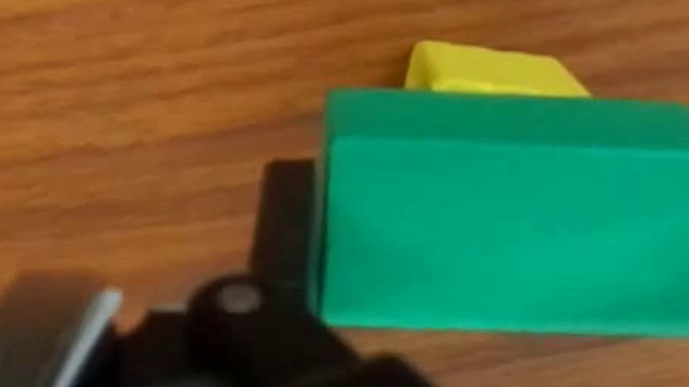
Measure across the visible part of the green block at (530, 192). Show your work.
True size: about 3.6 cm
Edges: (525, 330), (535, 98)
Apparent size = sqrt((535 - 525)^2 + (330 - 98)^2) = 232 px
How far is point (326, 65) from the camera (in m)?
0.214
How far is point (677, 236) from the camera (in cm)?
15.3
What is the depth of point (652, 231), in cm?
15.3
